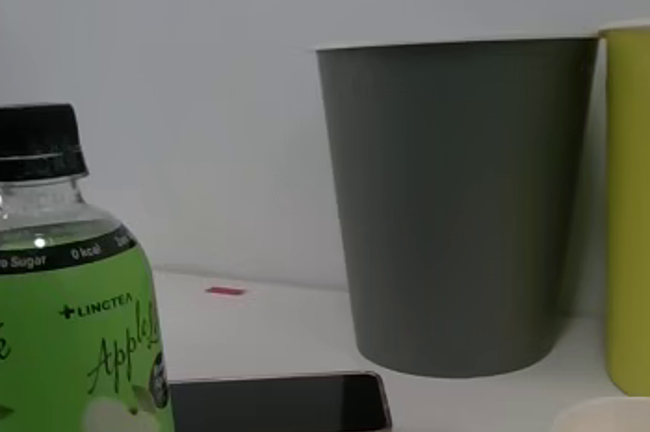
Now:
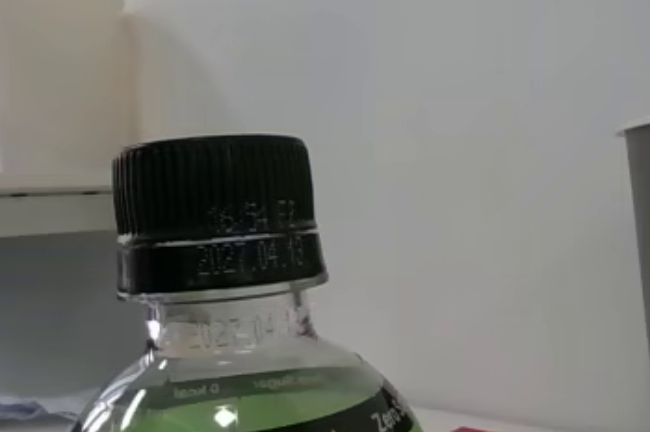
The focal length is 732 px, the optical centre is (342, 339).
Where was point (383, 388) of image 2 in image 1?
[120, 227]
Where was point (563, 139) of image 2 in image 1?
[285, 43]
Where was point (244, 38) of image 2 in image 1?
out of view
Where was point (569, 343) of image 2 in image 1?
[296, 214]
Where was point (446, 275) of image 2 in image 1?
[195, 156]
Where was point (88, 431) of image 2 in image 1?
out of view
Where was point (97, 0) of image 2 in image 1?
out of view
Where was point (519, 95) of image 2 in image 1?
[248, 0]
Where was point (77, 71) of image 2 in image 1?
out of view
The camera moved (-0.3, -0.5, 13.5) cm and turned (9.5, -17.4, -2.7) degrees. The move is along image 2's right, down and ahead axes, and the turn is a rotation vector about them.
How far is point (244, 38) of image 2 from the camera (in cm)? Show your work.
Same point in image 1: out of view, so can't triangulate
Depth by eye ≈ 78.7 cm
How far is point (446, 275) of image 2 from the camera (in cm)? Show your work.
Same point in image 1: (195, 156)
Lens distortion: small
Without the rotation = (195, 156) rotated by (-9.5, 17.4, 2.7) degrees = (426, 282)
Shift in x = 426 − 446 = -20 px
Pixels from centre = 426 − 342 = 84 px
Depth = (focal length × move right − pixels from centre × move ahead) ÷ shift = (732 × (-0.3) − 84 × 13.5) ÷ (-20) = (-219.6 − 1134) ÷ (-20) = -1353.6 ÷ (-20) = 67.7 cm
